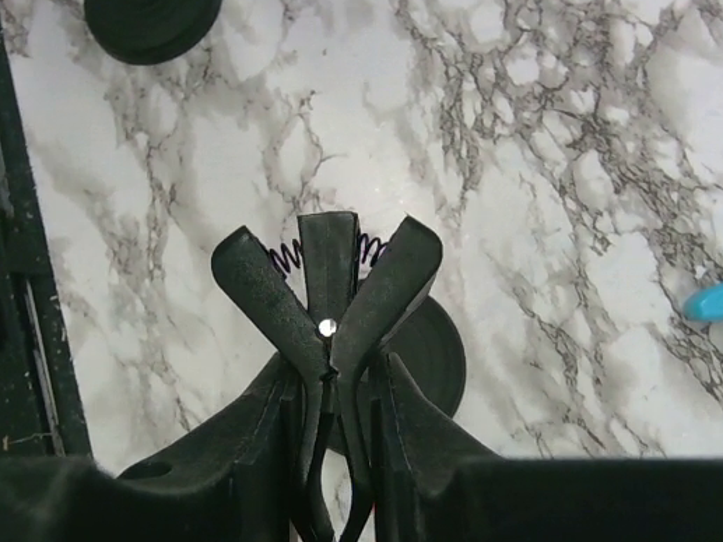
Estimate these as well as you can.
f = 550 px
I need to know which of the spot at pixel (350, 207) and the spot at pixel (72, 9) is farther from the camera.
Answer: spot at pixel (72, 9)
I need to know which of the spot at pixel (684, 539) and the spot at pixel (540, 344) is farther from the camera.
Answer: spot at pixel (540, 344)
I need to know which of the spot at pixel (66, 430) and the spot at pixel (217, 531) is farther from the camera.
Answer: spot at pixel (66, 430)
Estimate how far from the lens the spot at pixel (148, 412) is. Measure in inches.
Answer: 14.0
how far away is the spot at pixel (217, 531) from the spot at pixel (72, 9)
Measure in inches.
Answer: 19.9
Q: distance between the spot at pixel (148, 412) and the spot at pixel (540, 344)? Measure in inches.
Answer: 10.0
Please estimate how far the spot at pixel (66, 430) lies from the spot at pixel (350, 207). Measure in inches.
Answer: 9.6
